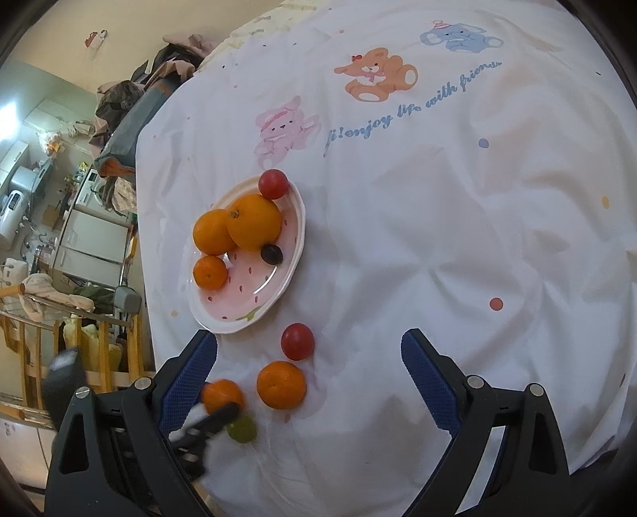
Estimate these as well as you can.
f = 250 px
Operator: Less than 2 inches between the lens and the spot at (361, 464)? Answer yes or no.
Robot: no
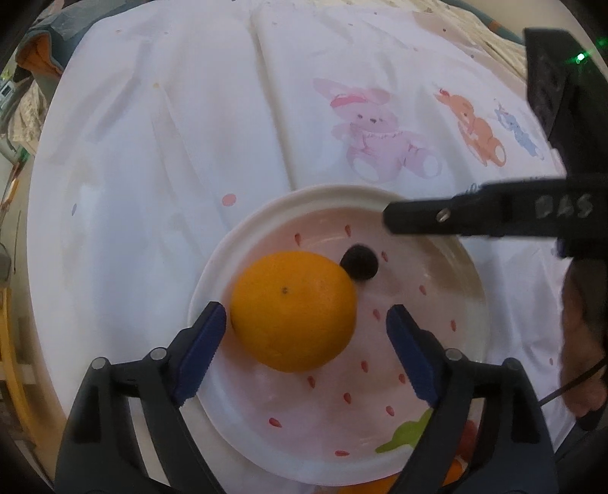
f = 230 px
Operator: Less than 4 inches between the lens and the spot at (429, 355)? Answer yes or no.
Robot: yes
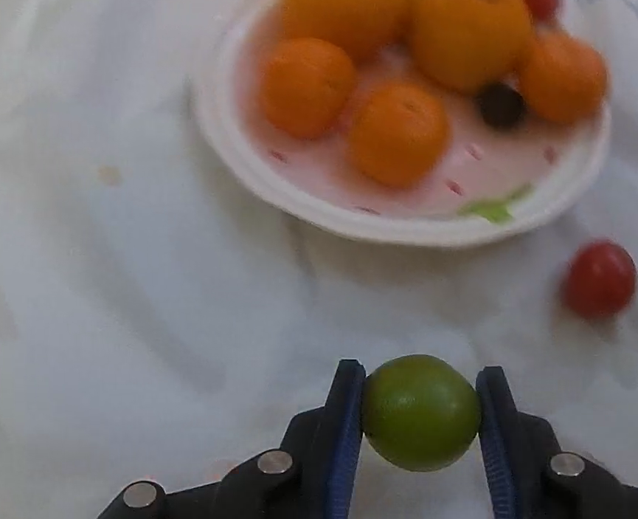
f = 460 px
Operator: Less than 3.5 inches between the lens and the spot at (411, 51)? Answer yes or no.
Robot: no
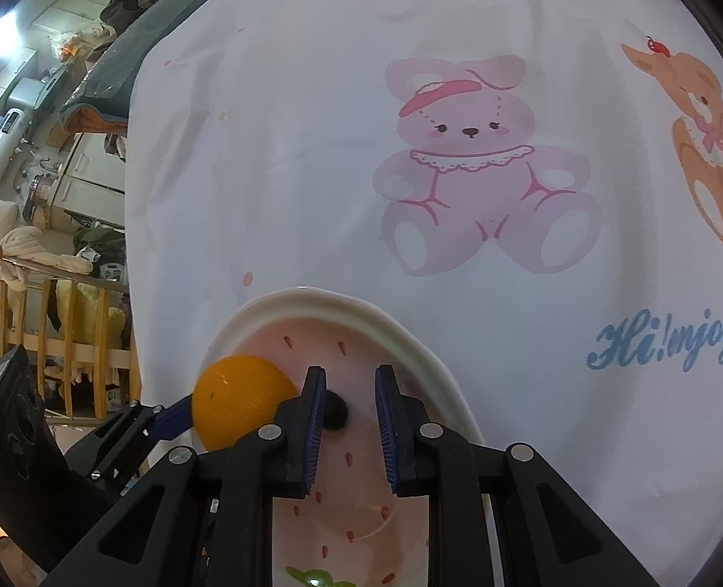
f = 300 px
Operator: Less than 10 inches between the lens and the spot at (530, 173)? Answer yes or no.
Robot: yes
